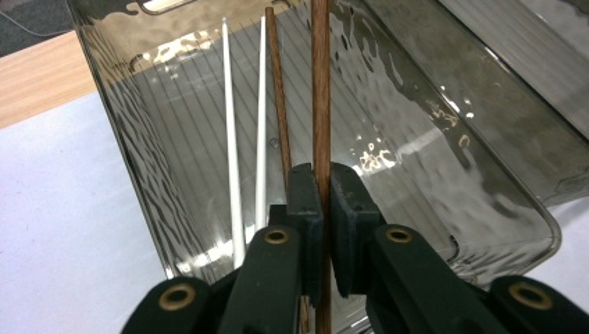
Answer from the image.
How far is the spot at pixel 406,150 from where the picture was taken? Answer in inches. ~8.0 in
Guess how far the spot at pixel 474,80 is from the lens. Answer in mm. ~176 mm
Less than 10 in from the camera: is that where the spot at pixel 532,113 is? Yes
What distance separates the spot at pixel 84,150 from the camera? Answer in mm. ~221 mm
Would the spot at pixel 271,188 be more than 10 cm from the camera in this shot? Yes
